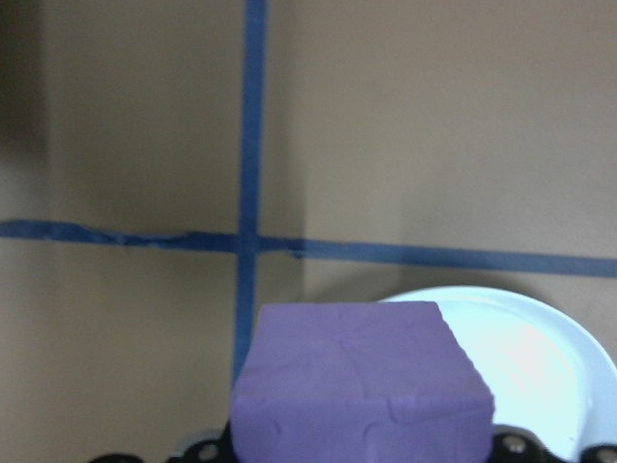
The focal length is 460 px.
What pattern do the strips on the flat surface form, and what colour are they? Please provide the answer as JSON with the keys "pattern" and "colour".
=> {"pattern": "cross", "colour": "blue"}
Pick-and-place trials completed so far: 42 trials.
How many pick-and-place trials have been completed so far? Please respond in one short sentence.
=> So far, 42 trials have been completed.
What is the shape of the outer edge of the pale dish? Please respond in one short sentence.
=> The outer edge of the pale dish is curved and appears round.
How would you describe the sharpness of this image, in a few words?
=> Soft and somewhat blurry.
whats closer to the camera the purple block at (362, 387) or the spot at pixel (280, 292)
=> the purple block at (362, 387)
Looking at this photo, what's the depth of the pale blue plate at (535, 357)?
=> 24.4 centimetres
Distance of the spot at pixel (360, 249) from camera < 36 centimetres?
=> yep
